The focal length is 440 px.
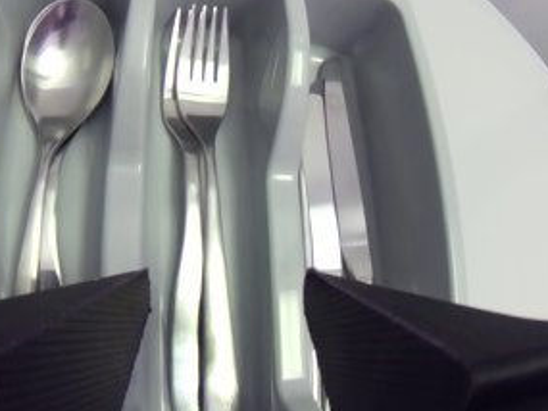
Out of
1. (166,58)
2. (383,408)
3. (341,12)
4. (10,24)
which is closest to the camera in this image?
(383,408)

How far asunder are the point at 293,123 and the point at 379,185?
0.062 meters

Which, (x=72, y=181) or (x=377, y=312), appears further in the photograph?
(x=72, y=181)

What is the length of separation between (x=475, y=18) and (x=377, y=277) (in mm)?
262

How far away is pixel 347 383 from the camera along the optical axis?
0.096 m

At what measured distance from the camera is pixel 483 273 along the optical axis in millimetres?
245

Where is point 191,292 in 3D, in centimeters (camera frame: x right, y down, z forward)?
(-3.3, 3.6, 17.4)

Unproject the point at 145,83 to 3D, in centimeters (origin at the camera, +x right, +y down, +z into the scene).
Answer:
(-4.8, -4.6, 15.5)

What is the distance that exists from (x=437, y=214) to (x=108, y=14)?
0.560 feet

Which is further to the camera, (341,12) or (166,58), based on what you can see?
(341,12)

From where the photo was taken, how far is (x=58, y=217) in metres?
0.165

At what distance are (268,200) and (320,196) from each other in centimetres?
4.0

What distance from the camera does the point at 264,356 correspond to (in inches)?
6.56

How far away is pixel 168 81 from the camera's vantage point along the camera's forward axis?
7.27 inches

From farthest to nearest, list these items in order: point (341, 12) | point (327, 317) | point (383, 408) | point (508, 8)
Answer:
point (508, 8) > point (341, 12) > point (327, 317) > point (383, 408)

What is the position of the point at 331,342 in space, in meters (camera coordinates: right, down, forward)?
(0.015, 0.035, 0.106)

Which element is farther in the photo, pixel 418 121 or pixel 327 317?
pixel 418 121

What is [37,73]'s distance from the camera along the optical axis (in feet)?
0.529

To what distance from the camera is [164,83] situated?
0.185m

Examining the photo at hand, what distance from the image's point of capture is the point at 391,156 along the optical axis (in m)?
0.207

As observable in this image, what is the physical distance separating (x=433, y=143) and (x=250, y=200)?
0.277 feet

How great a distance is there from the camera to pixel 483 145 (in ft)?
0.909

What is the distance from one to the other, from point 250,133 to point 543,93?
0.981 feet
